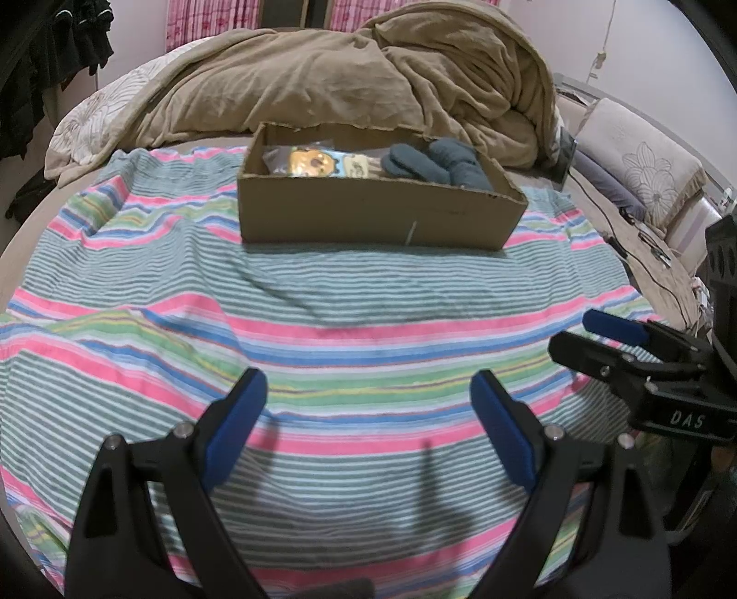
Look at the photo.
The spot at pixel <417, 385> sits 19 cm from the camera.
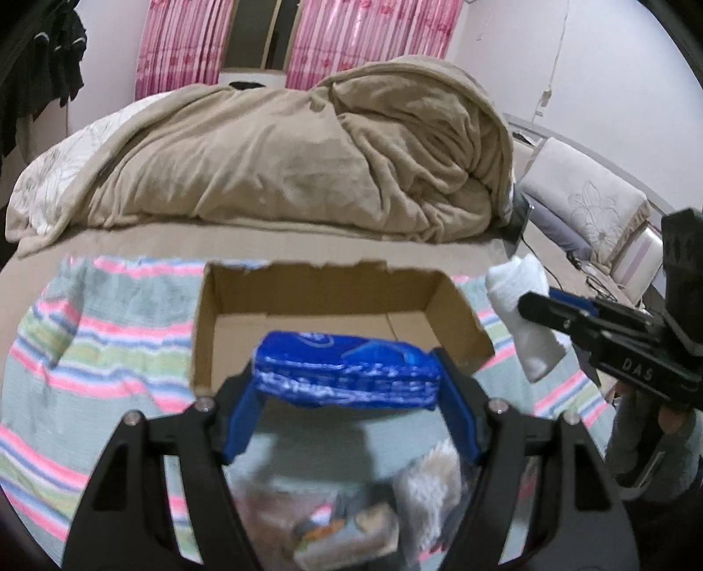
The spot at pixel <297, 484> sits 16 cm from the camera.
